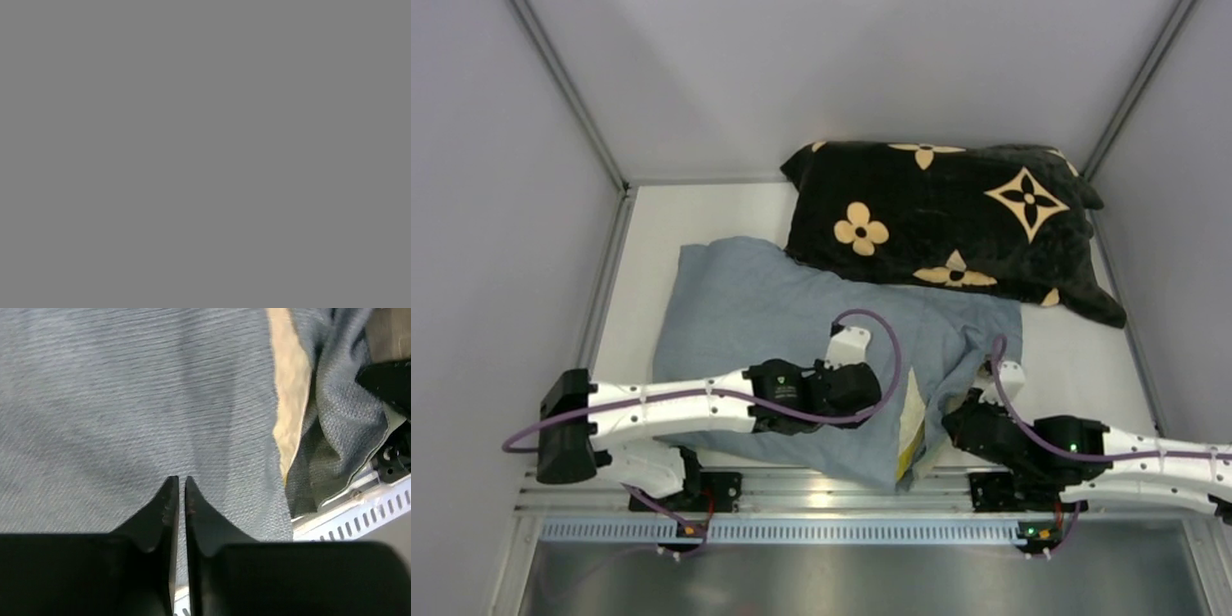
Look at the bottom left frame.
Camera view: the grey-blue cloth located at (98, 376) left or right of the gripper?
Left.
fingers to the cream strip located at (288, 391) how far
95 mm.
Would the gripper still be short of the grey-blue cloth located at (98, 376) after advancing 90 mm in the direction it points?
No.
